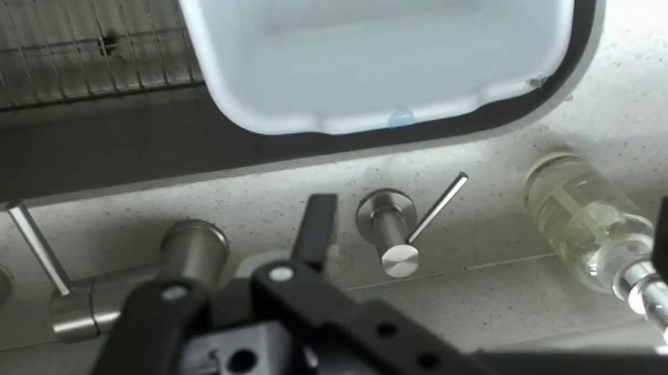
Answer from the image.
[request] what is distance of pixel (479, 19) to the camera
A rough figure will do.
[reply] 61 cm
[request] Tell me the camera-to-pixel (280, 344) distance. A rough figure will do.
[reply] 11 cm
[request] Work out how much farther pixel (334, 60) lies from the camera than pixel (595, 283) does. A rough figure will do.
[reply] 19 cm
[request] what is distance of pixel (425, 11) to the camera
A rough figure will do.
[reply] 63 cm
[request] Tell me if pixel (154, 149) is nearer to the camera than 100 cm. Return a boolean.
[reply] true
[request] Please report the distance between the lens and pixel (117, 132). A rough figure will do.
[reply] 61 cm
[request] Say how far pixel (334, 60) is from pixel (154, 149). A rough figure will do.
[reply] 19 cm
